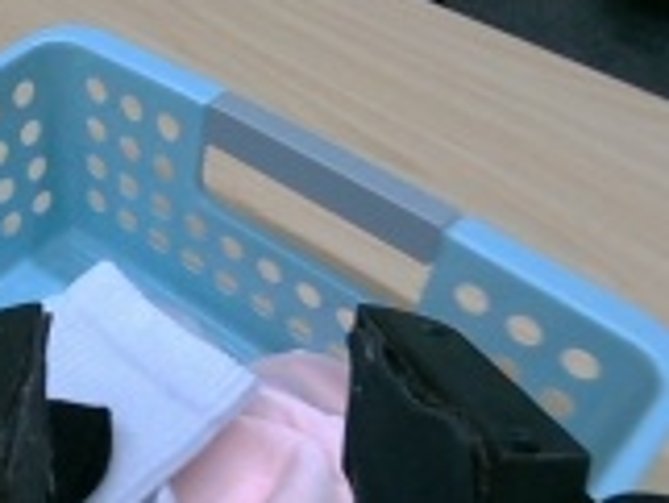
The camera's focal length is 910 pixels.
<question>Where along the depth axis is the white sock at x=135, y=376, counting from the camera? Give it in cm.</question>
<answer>approx. 25.8 cm</answer>
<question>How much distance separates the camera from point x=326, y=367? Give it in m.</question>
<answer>approx. 0.285 m</answer>
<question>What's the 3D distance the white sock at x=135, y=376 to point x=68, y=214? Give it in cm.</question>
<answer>approx. 9.4 cm</answer>
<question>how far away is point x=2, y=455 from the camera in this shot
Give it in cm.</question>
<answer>approx. 6.9 cm</answer>
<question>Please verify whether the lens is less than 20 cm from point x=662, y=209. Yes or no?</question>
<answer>no</answer>
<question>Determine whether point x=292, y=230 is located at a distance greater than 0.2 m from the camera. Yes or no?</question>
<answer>yes</answer>
